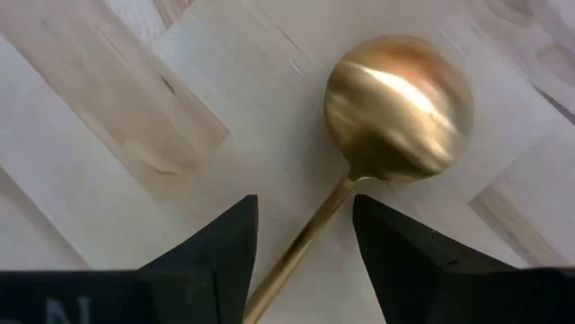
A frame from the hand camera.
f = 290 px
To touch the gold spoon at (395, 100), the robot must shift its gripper 2.2 cm to the right, 4.2 cm up and 0.9 cm back.
